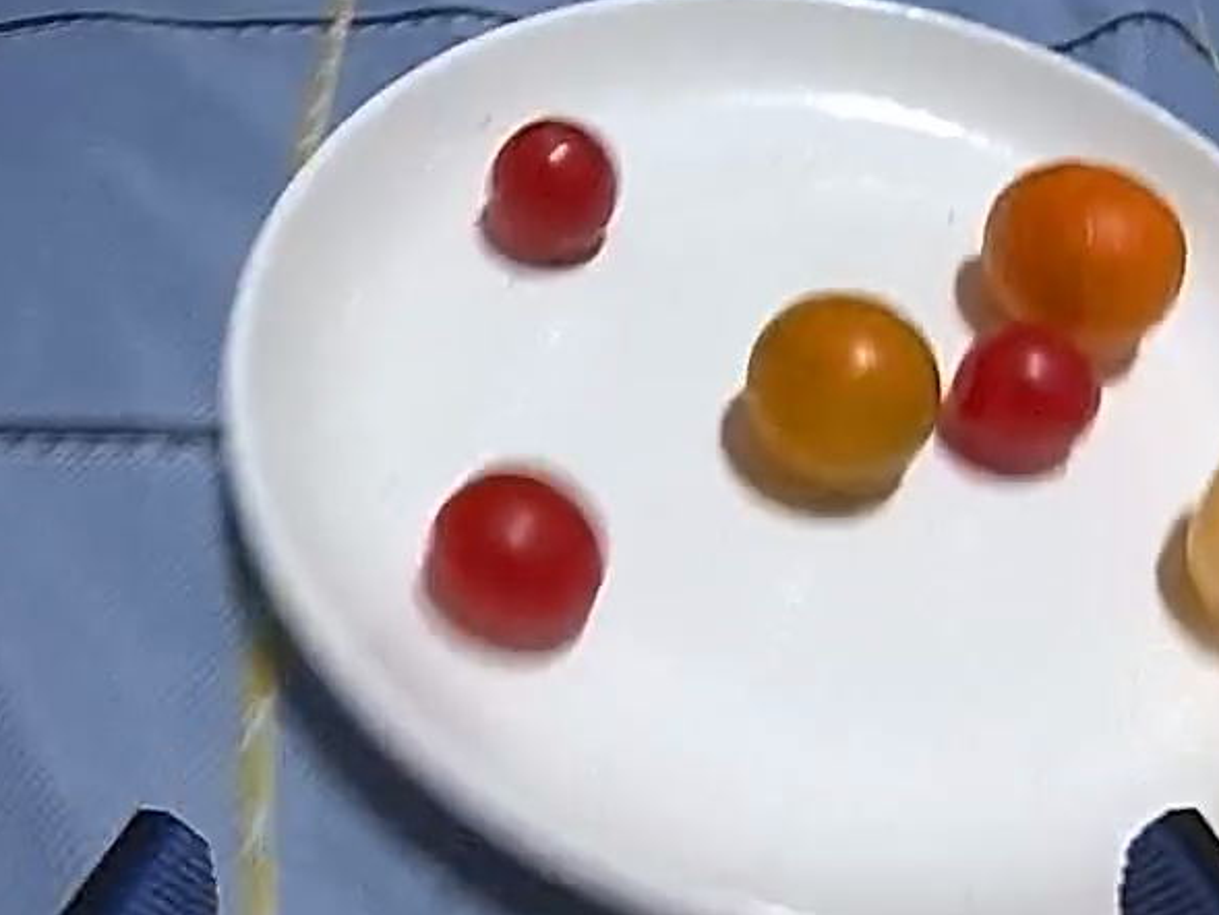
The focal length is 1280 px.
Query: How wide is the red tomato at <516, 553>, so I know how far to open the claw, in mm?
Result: 30 millimetres
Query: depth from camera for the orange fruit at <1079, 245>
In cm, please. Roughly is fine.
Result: 26 centimetres
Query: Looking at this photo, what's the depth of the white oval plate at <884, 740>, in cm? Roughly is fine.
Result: 23 centimetres
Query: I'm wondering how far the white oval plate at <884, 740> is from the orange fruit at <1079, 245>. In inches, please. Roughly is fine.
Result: 5 inches
